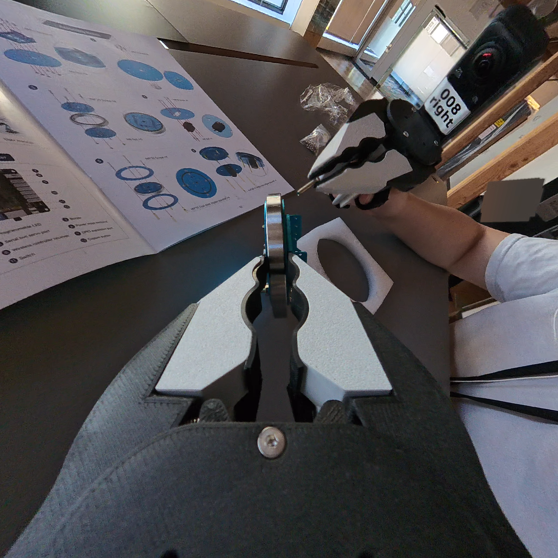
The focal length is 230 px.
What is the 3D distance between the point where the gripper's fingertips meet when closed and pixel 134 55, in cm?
33.5

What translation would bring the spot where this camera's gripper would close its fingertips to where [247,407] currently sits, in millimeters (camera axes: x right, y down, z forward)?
(-21, 102, 7)

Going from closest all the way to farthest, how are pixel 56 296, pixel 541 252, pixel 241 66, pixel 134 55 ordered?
1. pixel 56 296
2. pixel 134 55
3. pixel 541 252
4. pixel 241 66

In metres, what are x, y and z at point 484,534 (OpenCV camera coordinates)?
(0.036, 0.045, 0.041)

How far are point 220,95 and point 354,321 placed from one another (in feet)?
1.30

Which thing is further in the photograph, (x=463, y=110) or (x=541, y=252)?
(x=541, y=252)

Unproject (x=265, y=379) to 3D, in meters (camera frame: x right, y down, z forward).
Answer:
(-0.010, 0.075, 0.176)

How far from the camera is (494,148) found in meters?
4.67

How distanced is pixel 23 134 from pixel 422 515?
0.903 feet

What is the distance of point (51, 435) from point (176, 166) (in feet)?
0.73

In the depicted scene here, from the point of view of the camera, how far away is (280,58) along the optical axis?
576mm

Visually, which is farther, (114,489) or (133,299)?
(133,299)

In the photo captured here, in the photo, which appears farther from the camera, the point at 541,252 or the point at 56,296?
the point at 541,252

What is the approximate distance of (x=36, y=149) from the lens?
161 millimetres

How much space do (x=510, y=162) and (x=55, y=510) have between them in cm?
308.6

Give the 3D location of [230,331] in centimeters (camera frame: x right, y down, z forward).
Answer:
(-1.7, 1.9, 8.2)

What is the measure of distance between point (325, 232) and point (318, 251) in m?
0.03

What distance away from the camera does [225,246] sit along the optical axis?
21.6 centimetres

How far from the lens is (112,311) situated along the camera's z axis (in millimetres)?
147

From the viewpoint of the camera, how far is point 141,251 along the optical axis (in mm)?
170

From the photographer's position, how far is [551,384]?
0.23 metres

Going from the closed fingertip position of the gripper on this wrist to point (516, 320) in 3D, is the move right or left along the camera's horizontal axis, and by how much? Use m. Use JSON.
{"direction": "right", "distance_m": 0.304}

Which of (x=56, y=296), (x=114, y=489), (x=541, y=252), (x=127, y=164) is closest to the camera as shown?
(x=114, y=489)

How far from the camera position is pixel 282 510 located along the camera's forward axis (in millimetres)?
41

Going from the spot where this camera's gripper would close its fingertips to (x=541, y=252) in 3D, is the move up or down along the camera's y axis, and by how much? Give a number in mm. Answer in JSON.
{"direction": "up", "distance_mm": 24}

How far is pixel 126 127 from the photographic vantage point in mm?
222

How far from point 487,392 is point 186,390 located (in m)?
0.35
